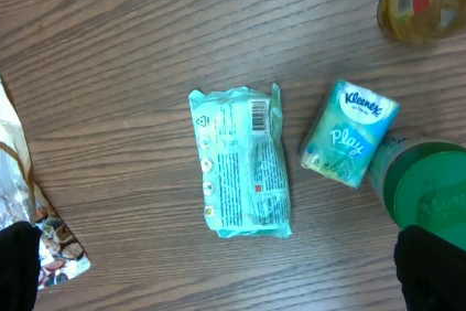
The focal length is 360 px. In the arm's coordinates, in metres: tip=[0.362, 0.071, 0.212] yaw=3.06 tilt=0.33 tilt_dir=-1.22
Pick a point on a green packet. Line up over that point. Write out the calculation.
Green packet: at (237, 114)
Going straight down, the gripper lands at: (261, 123)
Offset right in the image ~ -0.020 m
Offset up in the image ~ 0.007 m
Image right, in the arm's axes = (cos(yaw), sin(yaw)) = (cos(3.06), sin(3.06)) = (-0.997, 0.082)
Image up, in the arm's axes = (-sin(yaw), cos(yaw)) = (-0.082, -0.997)
Move = offset right * image right + offset up * image up = -0.020 * (-0.997, 0.082) + 0.007 * (-0.082, -0.997) = (0.019, -0.009) m
Target = tip + move = (0.362, 0.071) + (0.019, -0.009) = (0.381, 0.062) m
Length of the move = sqrt(0.019**2 + (-0.009)**2) = 0.021 m
Already lined up (within 0.02 m)? 0.021 >= 0.02, so no
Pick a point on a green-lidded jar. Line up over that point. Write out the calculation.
Green-lidded jar: at (441, 189)
Going straight down, the gripper lands at: (261, 123)
Offset right in the image ~ 0.112 m
Offset up in the image ~ -0.026 m
Image right, in the arm's axes = (cos(yaw), sin(yaw)) = (cos(3.06), sin(3.06)) = (-0.997, 0.082)
Image up, in the arm's axes = (-sin(yaw), cos(yaw)) = (-0.082, -0.997)
Move = offset right * image right + offset up * image up = 0.112 * (-0.997, 0.082) + (-0.026) * (-0.082, -0.997) = (-0.110, 0.035) m
Target = tip + move = (0.362, 0.071) + (-0.110, 0.035) = (0.252, 0.106) m
Length of the move = sqrt((-0.110)**2 + 0.035**2) = 0.115 m
Already lined up (within 0.02 m)? 0.115 >= 0.02, so no
